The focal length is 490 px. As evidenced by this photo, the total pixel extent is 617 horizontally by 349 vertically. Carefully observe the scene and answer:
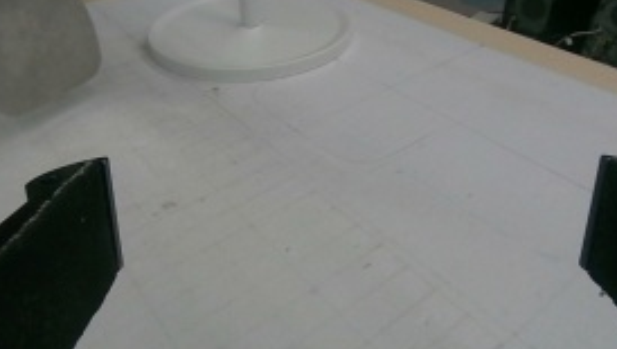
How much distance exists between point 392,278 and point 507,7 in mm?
1615

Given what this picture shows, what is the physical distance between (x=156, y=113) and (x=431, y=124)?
8.40 inches

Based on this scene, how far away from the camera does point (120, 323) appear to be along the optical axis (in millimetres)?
237

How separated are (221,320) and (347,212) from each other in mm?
99

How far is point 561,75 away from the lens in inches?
16.58

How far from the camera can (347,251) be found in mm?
270

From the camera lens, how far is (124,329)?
234 millimetres

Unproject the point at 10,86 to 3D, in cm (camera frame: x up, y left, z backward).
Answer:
(6.1, 20.8, -33.1)

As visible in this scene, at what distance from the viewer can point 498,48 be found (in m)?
0.472

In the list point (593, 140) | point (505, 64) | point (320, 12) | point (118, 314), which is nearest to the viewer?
point (118, 314)

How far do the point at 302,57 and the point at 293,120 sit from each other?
88mm

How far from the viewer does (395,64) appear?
44.3 cm

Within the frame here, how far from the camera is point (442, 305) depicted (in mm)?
242

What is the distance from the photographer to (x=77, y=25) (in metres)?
0.359

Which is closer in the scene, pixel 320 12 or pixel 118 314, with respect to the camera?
pixel 118 314

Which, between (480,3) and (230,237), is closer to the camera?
(230,237)

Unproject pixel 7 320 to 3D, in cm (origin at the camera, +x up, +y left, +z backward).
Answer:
(-1.8, 3.7, -5.9)
